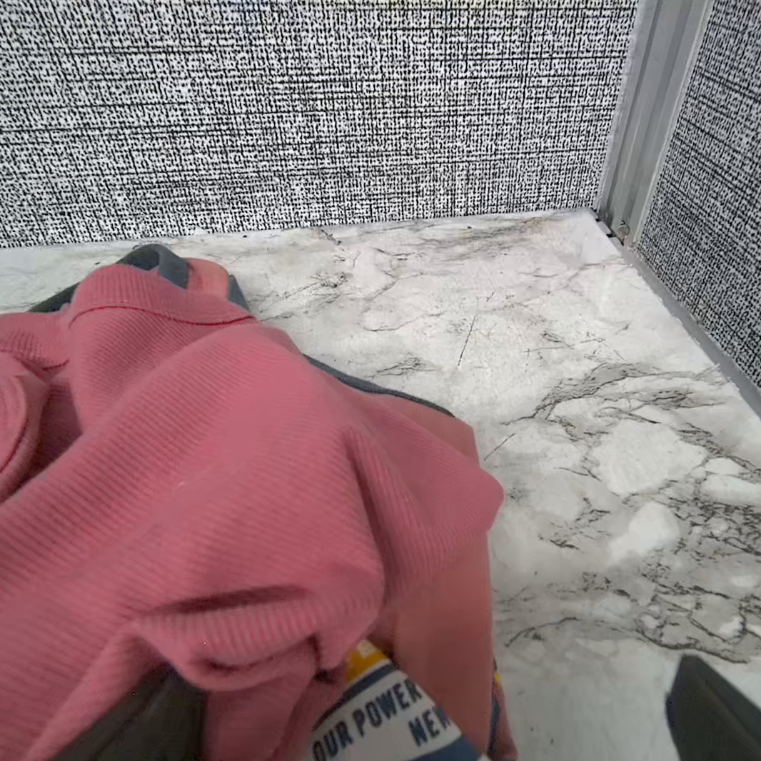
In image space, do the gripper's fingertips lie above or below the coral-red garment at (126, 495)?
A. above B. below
B
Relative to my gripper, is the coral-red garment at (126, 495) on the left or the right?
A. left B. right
A
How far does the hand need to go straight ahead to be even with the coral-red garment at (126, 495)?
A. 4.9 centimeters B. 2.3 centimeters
B
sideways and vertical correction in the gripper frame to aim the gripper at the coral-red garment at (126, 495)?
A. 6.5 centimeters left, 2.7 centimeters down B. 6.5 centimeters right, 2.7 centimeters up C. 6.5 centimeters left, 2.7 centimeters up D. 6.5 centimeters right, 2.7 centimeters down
C
